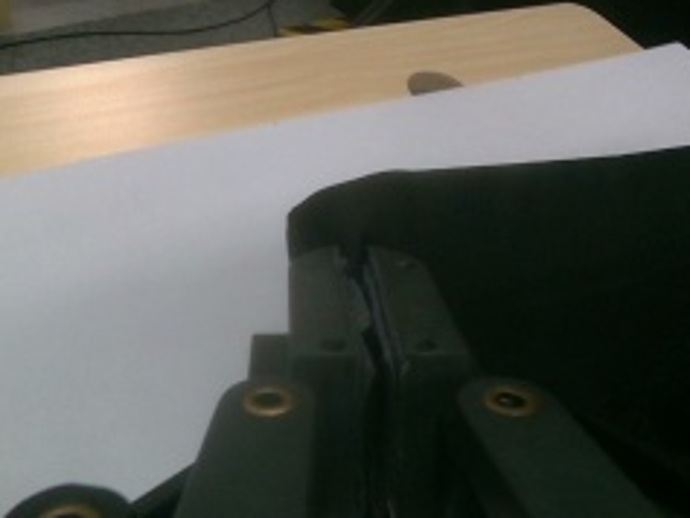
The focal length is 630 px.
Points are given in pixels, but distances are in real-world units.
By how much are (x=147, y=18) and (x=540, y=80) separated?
51.28 inches

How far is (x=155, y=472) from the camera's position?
21.8cm

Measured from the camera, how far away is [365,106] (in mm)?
389

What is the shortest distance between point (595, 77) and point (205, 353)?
38.1cm

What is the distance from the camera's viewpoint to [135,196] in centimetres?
29.4

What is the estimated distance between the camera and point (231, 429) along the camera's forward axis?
67mm

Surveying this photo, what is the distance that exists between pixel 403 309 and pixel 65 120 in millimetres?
312

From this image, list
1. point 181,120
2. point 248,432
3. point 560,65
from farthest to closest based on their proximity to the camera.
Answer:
point 560,65 > point 181,120 > point 248,432

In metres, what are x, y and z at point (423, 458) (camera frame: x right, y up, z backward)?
(0.009, -0.024, -0.078)

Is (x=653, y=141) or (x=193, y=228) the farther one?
(x=653, y=141)

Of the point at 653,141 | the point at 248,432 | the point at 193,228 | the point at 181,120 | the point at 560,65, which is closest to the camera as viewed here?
the point at 248,432

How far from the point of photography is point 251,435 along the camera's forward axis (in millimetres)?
66

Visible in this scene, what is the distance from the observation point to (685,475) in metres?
0.065

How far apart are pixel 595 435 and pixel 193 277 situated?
0.224 meters

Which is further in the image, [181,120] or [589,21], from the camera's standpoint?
[589,21]

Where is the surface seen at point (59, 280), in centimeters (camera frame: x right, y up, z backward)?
(-12.0, -0.9, -25.5)

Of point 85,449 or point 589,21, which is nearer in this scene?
point 85,449

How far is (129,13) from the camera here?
1508 mm

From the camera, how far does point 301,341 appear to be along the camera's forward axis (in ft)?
0.272

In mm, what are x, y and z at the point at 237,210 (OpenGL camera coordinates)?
(-53, 23, -307)

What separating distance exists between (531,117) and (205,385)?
29.3 cm

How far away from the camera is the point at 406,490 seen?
0.259 feet

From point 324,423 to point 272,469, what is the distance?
0.060 ft
